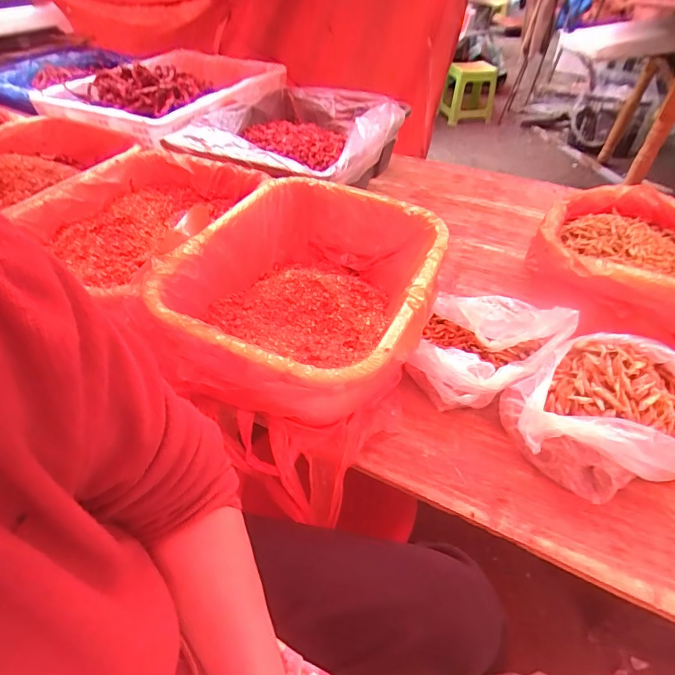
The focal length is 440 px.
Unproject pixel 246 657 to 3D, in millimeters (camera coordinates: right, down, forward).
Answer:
(-69, 243, 335)

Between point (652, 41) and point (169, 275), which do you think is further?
point (652, 41)

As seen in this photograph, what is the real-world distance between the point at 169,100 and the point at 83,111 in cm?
17.9

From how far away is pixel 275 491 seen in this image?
0.56 meters

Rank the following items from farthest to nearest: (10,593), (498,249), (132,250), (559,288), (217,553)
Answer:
1. (498,249)
2. (132,250)
3. (559,288)
4. (217,553)
5. (10,593)

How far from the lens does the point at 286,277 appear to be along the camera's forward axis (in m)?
0.66

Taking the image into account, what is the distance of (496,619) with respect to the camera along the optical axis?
395 mm

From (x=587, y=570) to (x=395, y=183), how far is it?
0.88m

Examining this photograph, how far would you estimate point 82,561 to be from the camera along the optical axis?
0.821 feet

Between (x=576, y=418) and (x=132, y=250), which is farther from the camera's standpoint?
(x=132, y=250)

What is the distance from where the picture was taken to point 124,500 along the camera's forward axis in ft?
1.03

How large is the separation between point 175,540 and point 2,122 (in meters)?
1.08

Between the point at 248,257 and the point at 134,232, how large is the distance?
22.6 cm

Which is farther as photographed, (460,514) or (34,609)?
(460,514)

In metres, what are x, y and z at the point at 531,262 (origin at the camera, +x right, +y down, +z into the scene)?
(0.321, -0.124, 0.734)

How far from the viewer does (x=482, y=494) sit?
49.2 centimetres

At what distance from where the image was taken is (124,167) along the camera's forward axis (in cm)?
82.1

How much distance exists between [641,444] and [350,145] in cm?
69.3

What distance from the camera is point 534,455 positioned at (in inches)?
19.89

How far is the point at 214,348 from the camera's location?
46.6 cm

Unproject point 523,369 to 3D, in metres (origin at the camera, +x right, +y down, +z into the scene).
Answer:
(0.231, 0.040, 0.550)

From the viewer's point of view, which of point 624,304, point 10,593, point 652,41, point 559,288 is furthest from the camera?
point 652,41
